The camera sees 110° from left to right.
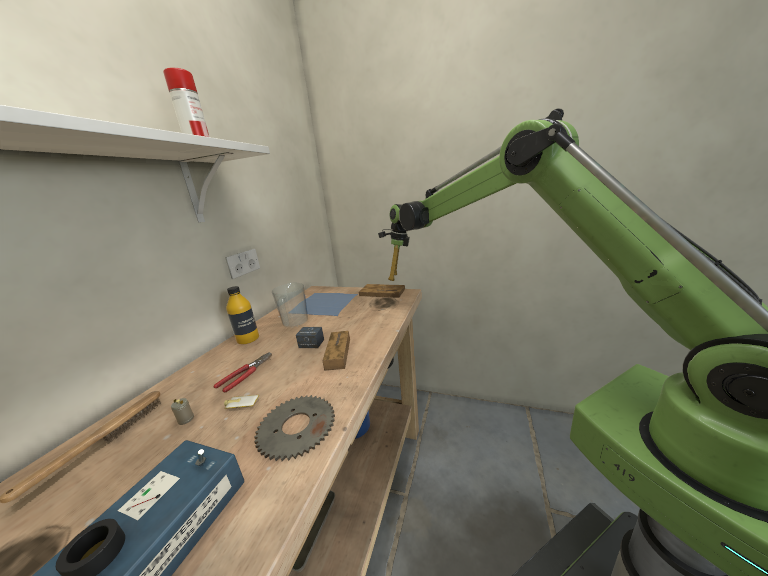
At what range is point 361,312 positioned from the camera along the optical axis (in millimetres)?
1117

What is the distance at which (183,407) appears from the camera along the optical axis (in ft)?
2.028

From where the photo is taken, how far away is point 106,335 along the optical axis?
0.684 meters

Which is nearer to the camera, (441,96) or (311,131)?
(441,96)

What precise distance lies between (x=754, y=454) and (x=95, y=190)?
1.316 m

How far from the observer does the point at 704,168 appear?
3.509 feet

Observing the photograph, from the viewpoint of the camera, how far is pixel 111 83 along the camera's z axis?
0.679 metres

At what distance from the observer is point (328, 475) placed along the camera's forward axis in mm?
506

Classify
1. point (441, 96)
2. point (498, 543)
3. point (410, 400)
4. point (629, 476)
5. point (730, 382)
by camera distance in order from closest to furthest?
point (730, 382) → point (629, 476) → point (498, 543) → point (441, 96) → point (410, 400)

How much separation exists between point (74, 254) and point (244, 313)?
0.416 m

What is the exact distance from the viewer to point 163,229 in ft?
2.626

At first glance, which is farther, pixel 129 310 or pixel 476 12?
pixel 476 12

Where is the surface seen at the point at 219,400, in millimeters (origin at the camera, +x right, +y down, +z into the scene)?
(-422, 289, 693)

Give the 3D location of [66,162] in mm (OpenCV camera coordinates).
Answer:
(-716, -283, 609)

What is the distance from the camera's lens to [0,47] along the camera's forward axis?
52.1 centimetres

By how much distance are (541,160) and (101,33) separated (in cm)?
107.1

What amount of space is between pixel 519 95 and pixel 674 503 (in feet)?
4.571

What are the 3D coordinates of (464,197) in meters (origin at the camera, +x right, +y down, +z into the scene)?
(0.237, -0.266, 0.794)

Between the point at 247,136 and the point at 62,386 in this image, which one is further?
the point at 247,136

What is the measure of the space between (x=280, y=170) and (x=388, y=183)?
0.550 metres

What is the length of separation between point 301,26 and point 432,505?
235.8cm

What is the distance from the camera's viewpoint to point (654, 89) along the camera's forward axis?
1036 mm

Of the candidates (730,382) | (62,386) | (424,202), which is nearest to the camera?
(730,382)
